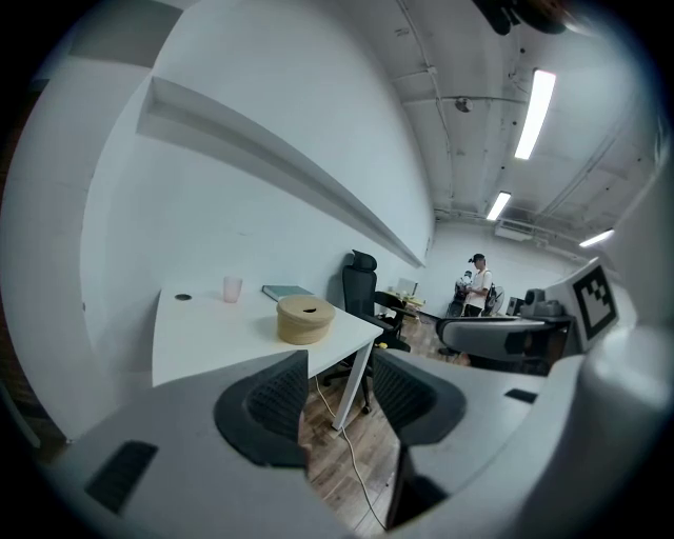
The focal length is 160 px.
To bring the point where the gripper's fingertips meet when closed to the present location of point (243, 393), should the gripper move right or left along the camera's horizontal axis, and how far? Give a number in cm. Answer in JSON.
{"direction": "left", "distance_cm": 4.5}

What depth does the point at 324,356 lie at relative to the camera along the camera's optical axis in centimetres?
42.9

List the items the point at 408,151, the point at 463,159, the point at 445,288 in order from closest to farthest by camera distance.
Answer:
1. the point at 408,151
2. the point at 463,159
3. the point at 445,288

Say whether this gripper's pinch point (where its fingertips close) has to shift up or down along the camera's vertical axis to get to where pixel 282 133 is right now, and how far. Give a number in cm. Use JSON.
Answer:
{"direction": "up", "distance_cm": 65.7}

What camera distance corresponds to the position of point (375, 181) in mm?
1231

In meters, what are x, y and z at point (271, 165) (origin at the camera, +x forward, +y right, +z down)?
(0.706, -0.357, -0.546)

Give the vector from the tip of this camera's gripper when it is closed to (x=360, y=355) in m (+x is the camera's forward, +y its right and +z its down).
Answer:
(0.637, 0.100, 0.383)

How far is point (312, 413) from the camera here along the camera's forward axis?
865 mm

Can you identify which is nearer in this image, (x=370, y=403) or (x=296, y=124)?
(x=296, y=124)

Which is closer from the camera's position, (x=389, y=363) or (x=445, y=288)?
(x=389, y=363)

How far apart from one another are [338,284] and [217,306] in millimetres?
1028

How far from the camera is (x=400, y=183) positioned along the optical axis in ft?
5.52

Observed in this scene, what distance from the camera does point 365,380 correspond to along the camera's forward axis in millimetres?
1155

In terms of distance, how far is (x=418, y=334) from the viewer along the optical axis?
9.658 ft

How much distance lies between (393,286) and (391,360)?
2918mm

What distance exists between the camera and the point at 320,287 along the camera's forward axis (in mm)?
1244

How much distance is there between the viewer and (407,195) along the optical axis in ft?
6.32

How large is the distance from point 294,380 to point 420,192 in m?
3.19

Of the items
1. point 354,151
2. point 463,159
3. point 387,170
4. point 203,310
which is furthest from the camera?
point 463,159

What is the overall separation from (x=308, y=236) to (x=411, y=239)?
2.04 metres

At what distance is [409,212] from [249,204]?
2103 mm

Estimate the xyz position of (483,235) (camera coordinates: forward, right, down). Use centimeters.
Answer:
(372.2, 430.9, -103.6)

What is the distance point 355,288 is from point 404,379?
1292mm

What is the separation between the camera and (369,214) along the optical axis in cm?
136.4

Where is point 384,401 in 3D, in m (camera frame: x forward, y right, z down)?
(0.077, 0.027, 0.079)

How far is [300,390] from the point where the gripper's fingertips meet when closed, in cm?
4.7
